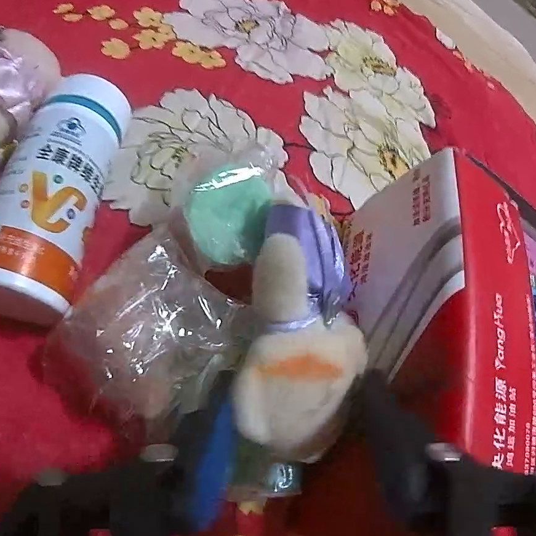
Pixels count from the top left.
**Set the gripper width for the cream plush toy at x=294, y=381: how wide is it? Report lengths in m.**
0.033m, roughly.

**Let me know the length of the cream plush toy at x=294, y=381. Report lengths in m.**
close to 0.082m

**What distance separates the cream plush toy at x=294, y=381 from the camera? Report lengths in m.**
Estimated at 0.109m.

